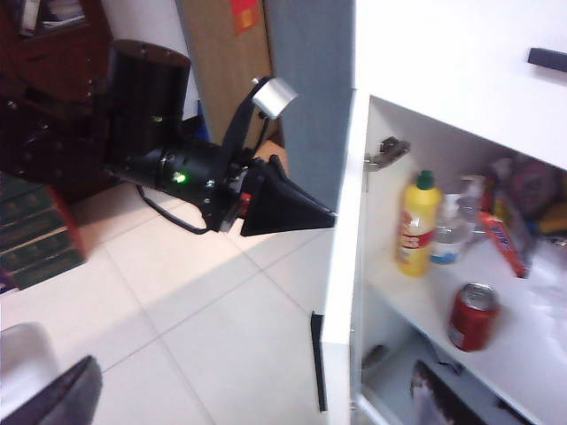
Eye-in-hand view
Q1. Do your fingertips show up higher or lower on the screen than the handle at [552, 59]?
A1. lower

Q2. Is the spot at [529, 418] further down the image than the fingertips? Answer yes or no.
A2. yes

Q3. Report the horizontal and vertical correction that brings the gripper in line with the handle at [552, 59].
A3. 21.9 cm to the right, 1.5 cm up

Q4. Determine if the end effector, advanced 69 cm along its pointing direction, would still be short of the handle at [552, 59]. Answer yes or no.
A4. no

